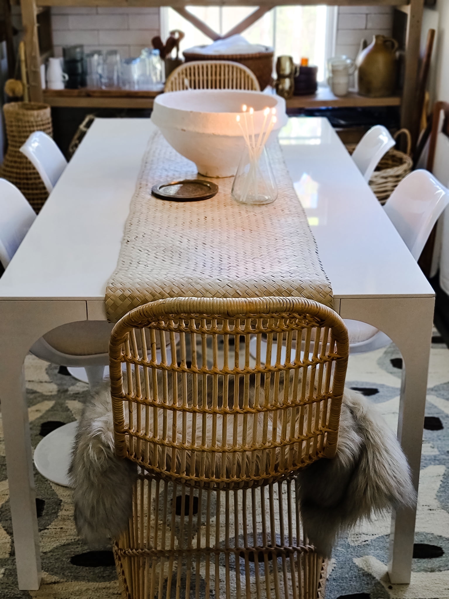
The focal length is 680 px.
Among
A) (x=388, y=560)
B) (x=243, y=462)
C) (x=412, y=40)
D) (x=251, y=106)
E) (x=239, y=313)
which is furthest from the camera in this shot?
(x=412, y=40)

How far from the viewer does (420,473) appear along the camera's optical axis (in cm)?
204

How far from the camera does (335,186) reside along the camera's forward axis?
2.08m

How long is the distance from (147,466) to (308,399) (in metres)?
0.34

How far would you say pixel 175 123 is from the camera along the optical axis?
197cm

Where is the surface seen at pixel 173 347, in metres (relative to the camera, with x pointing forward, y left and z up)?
(1.07, 0.08, -0.08)

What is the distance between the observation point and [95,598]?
1609 mm

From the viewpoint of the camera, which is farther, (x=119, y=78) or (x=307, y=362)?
(x=119, y=78)

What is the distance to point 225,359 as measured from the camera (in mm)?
1109

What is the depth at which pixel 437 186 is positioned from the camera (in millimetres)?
1800

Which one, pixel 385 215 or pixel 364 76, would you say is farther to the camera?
pixel 364 76

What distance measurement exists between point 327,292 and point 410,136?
2.26m

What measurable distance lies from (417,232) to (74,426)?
3.97ft

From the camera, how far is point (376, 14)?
3.91 meters

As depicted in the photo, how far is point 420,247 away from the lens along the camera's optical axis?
178cm

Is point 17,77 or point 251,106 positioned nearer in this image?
point 251,106

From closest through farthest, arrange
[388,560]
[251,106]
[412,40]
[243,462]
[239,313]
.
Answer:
[239,313] → [243,462] → [388,560] → [251,106] → [412,40]

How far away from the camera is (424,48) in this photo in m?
3.54

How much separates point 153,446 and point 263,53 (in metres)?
2.63

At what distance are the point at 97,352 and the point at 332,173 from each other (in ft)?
3.20

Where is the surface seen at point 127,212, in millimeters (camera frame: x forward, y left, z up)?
(1866, 267, 240)

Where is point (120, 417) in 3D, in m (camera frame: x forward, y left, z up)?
(1.23, 0.19, -0.21)

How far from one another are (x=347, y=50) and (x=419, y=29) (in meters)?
0.65
